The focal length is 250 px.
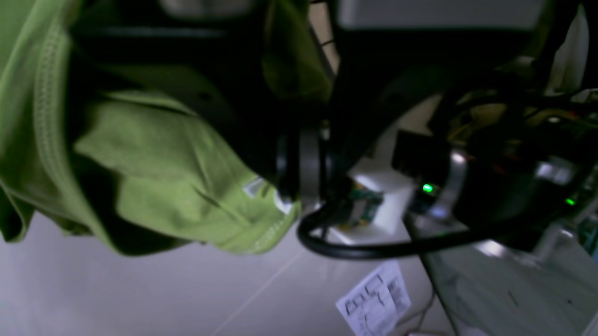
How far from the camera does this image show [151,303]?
0.25 m

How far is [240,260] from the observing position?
0.927ft

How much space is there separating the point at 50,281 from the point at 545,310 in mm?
961

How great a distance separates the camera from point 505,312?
678 mm

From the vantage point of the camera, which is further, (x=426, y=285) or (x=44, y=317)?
(x=426, y=285)

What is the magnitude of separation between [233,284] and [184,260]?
0.07 metres

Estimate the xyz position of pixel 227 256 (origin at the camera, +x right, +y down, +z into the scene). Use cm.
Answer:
(-7.8, 9.6, 27.1)

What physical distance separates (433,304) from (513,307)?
0.24 metres

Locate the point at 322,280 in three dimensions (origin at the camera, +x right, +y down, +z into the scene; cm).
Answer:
(3.3, 16.6, 37.3)

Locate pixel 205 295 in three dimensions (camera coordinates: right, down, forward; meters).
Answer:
(-0.103, 0.139, 0.277)

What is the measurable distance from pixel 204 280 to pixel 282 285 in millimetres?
109

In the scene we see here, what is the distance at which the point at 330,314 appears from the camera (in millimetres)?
421

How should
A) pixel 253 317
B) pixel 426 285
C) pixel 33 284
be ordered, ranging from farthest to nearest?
1. pixel 426 285
2. pixel 253 317
3. pixel 33 284

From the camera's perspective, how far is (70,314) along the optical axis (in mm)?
214

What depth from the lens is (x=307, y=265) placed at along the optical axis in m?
0.34

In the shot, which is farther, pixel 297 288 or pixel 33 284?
pixel 297 288

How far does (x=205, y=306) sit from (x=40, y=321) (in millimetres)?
141

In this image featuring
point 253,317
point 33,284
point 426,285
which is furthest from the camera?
point 426,285

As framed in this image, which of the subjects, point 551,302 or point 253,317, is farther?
point 551,302

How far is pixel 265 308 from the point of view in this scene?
33.5 cm

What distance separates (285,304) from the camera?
351 mm

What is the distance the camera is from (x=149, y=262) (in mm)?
232

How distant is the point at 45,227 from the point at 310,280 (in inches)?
11.51
